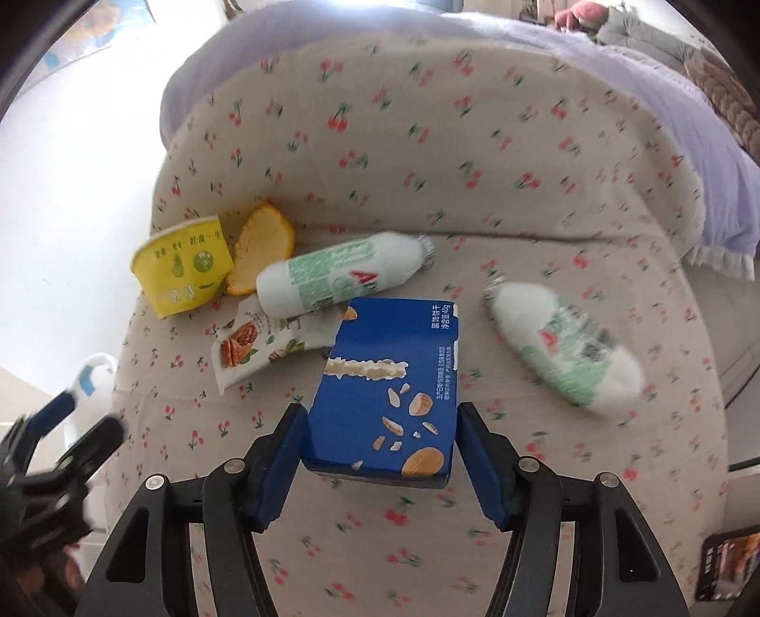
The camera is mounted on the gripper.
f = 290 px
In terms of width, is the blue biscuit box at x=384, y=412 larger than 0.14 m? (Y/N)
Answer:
N
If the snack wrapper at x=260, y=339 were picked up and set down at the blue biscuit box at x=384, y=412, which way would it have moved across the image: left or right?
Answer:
Right
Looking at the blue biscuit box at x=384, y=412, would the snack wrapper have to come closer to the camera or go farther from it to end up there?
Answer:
Closer
